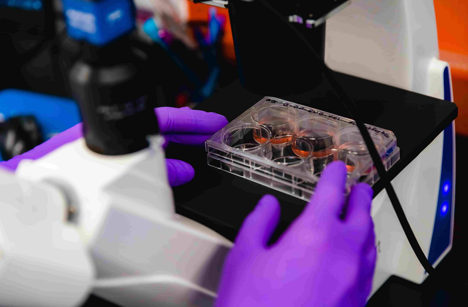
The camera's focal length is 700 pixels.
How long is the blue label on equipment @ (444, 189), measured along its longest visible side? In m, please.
0.200 meters
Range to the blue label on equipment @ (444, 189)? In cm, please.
70.5 centimeters
